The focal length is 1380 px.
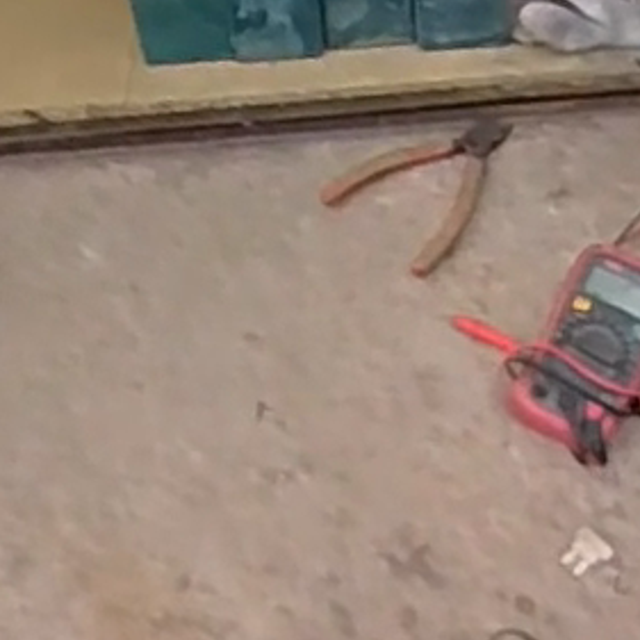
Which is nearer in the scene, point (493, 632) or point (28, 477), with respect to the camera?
point (493, 632)

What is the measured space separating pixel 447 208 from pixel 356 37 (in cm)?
19.6

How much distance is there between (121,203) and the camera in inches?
41.97

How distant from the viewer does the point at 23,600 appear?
89.9cm

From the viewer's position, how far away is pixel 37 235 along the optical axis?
1.058 metres

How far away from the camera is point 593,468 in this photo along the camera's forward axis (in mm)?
891

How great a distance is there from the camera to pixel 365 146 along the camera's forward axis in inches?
42.01

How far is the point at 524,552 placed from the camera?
2.866 feet

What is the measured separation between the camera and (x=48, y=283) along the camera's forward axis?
103.4 centimetres

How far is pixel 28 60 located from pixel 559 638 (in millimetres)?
666

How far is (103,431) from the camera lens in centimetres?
95.6

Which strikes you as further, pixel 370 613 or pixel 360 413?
pixel 360 413

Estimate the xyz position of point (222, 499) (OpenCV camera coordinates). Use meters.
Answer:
(-0.065, 0.119, 0.919)

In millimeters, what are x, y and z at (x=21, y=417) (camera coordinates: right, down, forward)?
(-208, 68, 970)

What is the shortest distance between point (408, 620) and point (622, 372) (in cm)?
21.2

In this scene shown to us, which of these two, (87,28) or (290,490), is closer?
(290,490)

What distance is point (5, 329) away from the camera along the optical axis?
3.333ft

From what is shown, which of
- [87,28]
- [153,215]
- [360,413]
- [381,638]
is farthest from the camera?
[87,28]

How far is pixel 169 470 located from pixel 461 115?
1.210 feet

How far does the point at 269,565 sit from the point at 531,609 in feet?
0.552

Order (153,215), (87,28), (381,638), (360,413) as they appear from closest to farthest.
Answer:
(381,638), (360,413), (153,215), (87,28)

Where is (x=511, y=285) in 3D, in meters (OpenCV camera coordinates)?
(0.137, -0.024, 0.984)

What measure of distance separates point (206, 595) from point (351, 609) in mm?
97
